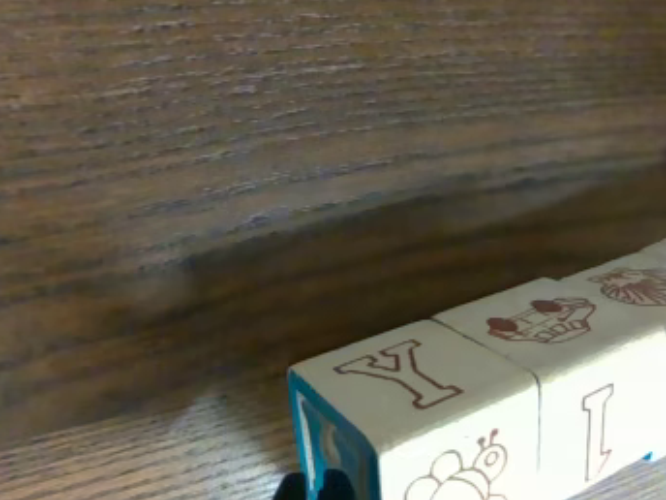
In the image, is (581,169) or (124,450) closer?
(124,450)

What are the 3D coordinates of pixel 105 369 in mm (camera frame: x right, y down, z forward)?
(-35, 19, 96)

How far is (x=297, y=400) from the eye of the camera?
0.11 metres

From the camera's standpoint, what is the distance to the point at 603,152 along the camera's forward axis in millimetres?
137

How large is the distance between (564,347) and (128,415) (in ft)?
0.24

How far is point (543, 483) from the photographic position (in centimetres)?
10.4

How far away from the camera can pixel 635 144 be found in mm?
141

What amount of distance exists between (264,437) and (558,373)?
5.2 cm

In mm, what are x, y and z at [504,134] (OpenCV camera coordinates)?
(33, -22, 123)

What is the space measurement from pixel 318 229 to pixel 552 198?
0.181ft

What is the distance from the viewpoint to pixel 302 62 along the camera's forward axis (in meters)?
0.10

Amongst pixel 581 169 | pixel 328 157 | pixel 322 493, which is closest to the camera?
pixel 322 493

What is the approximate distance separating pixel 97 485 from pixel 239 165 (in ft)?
0.18

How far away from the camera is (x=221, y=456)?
109 mm

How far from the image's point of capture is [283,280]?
0.352 ft

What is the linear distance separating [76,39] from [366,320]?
0.219ft

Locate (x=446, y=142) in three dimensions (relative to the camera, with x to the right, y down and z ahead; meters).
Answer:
(0.021, -0.020, 0.117)

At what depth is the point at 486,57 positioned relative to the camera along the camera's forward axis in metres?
0.12

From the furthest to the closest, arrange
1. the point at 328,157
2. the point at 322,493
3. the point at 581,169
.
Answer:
the point at 581,169 > the point at 328,157 > the point at 322,493

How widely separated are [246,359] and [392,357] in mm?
25

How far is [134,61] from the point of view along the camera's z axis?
8.8cm

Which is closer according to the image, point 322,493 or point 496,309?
point 322,493

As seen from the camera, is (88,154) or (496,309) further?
(496,309)
